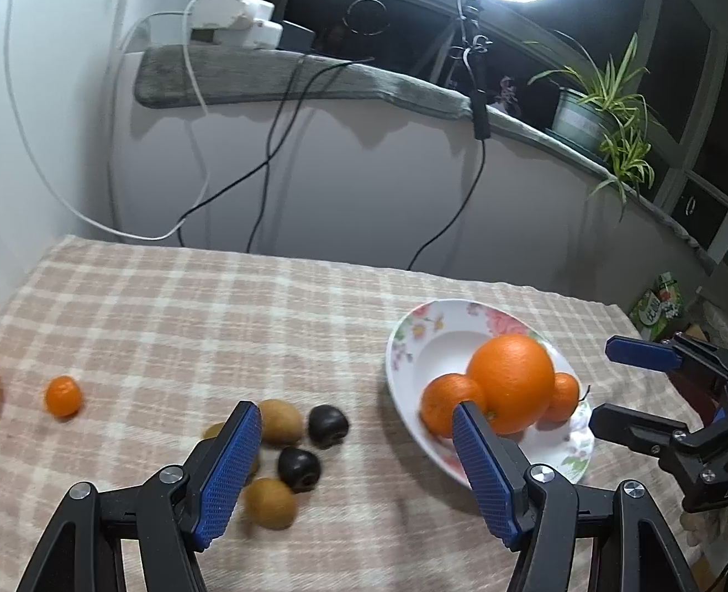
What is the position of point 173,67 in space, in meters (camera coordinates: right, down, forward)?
(-0.225, -0.280, 0.291)

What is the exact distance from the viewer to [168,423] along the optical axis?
16.7cm

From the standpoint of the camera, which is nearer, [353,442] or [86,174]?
[353,442]

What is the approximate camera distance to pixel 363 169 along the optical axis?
1.443 ft

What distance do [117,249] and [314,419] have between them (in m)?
0.257

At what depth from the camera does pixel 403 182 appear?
0.460m

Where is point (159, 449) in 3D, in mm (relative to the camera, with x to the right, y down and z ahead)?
(-116, 85, 152)

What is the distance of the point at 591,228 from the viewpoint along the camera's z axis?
55.4 cm

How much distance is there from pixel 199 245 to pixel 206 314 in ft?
0.907

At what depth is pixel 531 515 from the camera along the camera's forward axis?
0.060 meters

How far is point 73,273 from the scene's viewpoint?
0.742ft

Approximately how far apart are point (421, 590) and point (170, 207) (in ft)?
1.674

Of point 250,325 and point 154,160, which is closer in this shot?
point 250,325

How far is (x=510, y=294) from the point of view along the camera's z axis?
1.279 ft

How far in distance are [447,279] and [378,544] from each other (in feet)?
0.951

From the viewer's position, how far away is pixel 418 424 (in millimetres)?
184

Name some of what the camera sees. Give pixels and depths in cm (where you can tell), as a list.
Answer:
- tiny mandarin [64,396]
- checked tablecloth [170,310]: 23.4 cm

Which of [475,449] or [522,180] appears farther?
[522,180]
